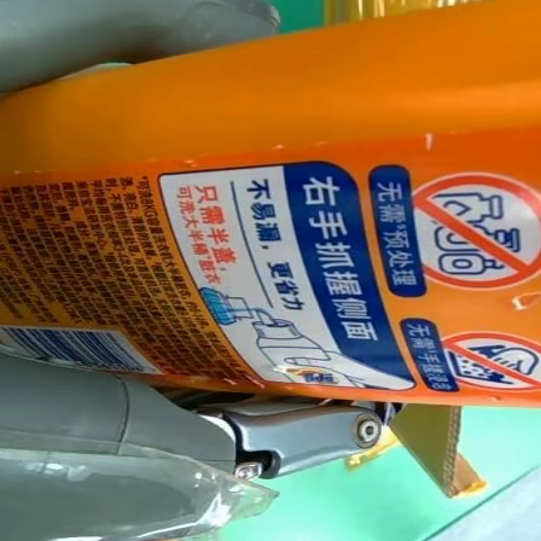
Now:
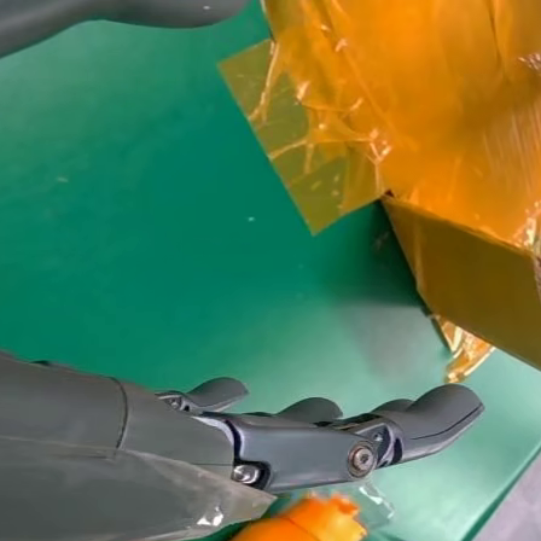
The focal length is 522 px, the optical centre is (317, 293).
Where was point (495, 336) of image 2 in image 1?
[403, 430]
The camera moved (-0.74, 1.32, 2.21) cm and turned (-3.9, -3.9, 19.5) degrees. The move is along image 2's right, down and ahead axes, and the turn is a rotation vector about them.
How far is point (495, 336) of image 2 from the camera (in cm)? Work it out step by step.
Same point in image 1: (403, 430)
Lens distortion: small
Corrected for the turn = (403, 430) rotated by (3.9, 3.9, -19.5) degrees = (473, 353)
Shift in x = 473 - 495 = -22 px
Pixels from centre = 473 - 317 = 156 px
Depth = (focal length × move right - pixels from centre × move ahead) / shift = (522 × (-0.74) - 156 × 2.21) / (-22) = (-386.28 - 344.76) / (-22) = -731.04 / (-22) = 33.2 cm
